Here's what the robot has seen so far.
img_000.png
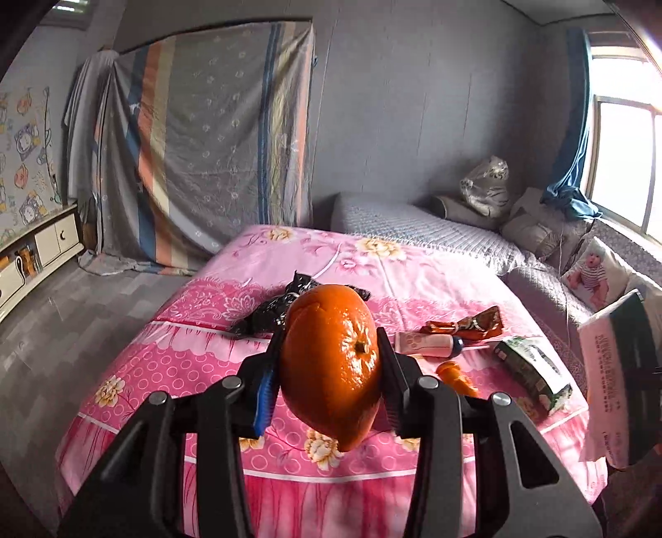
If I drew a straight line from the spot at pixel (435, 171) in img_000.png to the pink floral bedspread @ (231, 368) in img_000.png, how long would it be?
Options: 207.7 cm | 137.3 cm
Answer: 207.7 cm
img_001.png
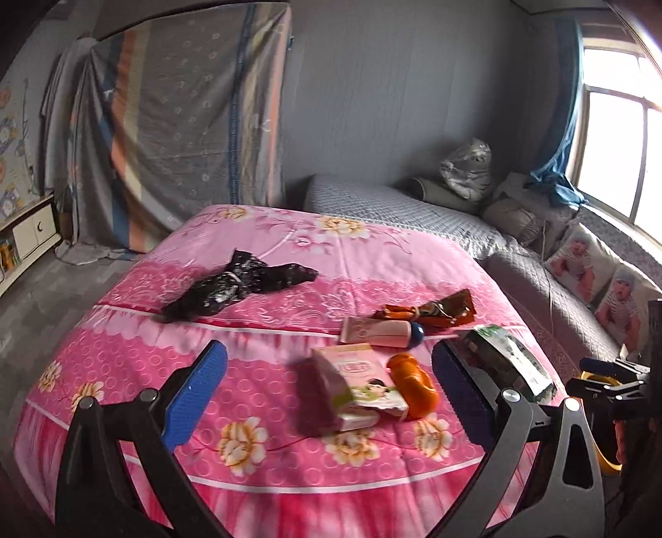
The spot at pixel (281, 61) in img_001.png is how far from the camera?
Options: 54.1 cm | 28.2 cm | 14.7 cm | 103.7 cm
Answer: 103.7 cm
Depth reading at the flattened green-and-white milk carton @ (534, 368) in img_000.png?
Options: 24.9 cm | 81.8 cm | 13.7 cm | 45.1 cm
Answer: 24.9 cm
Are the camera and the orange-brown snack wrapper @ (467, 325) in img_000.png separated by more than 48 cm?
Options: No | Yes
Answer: No
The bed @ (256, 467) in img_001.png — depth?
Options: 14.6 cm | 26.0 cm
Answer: 14.6 cm
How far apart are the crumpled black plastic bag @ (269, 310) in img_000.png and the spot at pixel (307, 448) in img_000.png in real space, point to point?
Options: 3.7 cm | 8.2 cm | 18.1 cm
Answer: 18.1 cm
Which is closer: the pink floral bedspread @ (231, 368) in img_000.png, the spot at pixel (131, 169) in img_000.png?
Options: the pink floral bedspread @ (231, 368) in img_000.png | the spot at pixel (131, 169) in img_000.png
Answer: the pink floral bedspread @ (231, 368) in img_000.png
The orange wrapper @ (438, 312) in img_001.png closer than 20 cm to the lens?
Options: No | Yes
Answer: No
